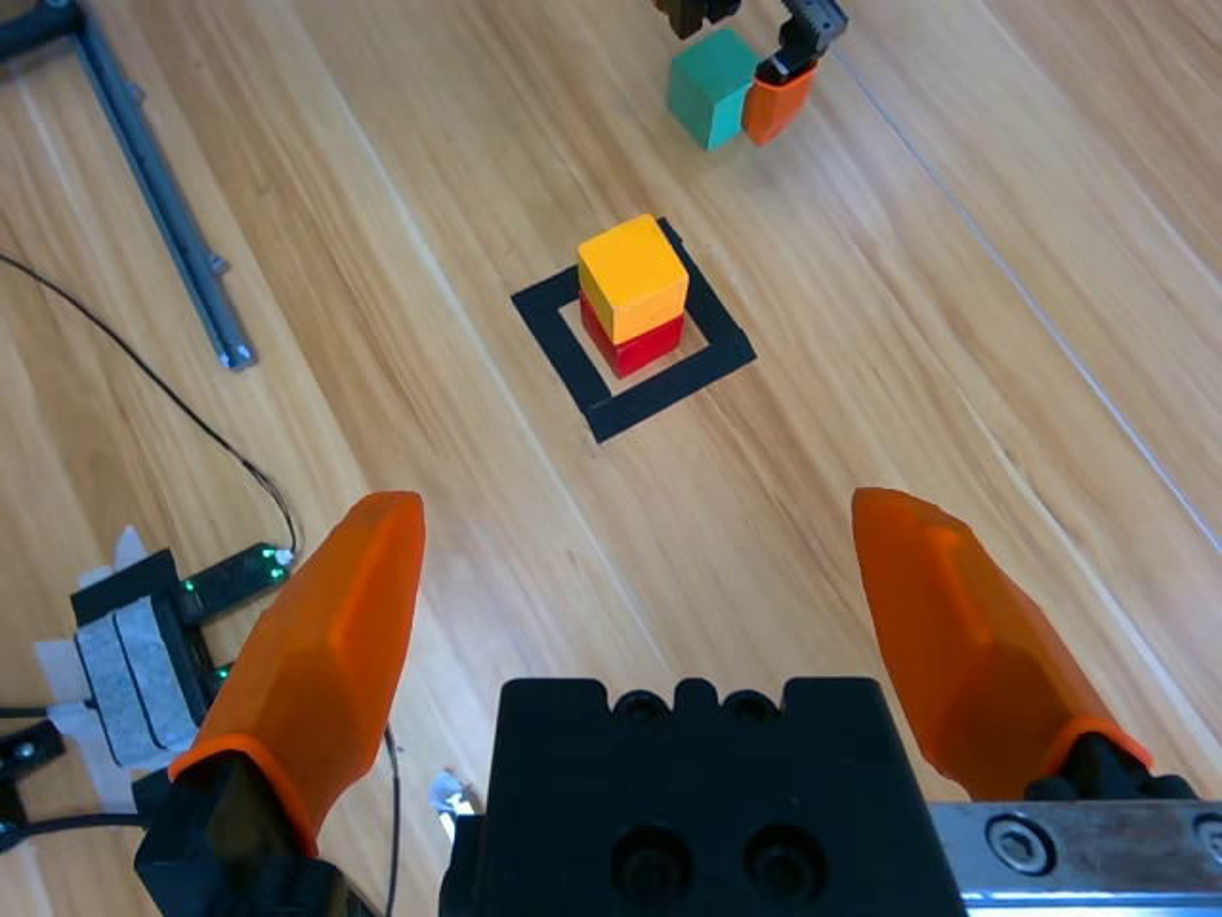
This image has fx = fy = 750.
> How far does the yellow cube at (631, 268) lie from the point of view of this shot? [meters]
About 0.351 meters.
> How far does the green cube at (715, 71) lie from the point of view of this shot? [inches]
About 16.4 inches.
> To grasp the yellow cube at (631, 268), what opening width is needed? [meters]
About 0.045 meters.
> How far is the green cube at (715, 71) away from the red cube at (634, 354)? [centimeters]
About 16.9 centimeters.
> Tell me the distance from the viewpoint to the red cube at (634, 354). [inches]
About 15.6 inches.
